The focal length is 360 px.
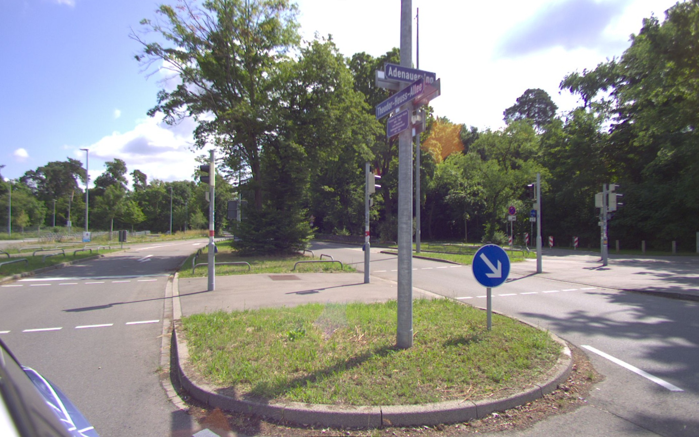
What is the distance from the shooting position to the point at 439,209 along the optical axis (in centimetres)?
5383

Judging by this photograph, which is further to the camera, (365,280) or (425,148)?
(425,148)

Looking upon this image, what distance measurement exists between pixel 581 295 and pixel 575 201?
90.4 ft

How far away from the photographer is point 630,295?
29.1 feet

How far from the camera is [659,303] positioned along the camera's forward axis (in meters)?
7.87

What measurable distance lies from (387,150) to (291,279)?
26.5m

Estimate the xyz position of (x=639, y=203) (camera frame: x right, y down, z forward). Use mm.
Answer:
(22621, -1069, 27791)

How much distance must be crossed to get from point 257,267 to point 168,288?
4.88m

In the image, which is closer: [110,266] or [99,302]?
[99,302]

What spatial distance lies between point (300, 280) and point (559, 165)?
3717cm

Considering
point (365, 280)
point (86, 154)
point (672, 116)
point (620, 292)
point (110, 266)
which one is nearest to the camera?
point (620, 292)

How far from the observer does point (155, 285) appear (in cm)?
1073

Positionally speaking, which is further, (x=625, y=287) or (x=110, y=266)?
(x=110, y=266)

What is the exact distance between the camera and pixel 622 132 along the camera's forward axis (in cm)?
3360

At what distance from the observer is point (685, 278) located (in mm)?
11172

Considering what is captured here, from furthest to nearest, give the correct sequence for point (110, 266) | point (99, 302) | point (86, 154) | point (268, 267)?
1. point (86, 154)
2. point (110, 266)
3. point (268, 267)
4. point (99, 302)

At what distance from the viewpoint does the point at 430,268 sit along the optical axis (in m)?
15.4

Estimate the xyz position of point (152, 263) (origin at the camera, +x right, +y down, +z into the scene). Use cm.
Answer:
(-989, 230, 1878)

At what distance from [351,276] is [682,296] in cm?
883

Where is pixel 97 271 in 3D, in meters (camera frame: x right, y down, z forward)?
(-10.02, 2.13, 14.74)

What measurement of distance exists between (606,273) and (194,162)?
21795mm

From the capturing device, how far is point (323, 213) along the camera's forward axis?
5647 cm

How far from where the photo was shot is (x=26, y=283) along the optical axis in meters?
11.3
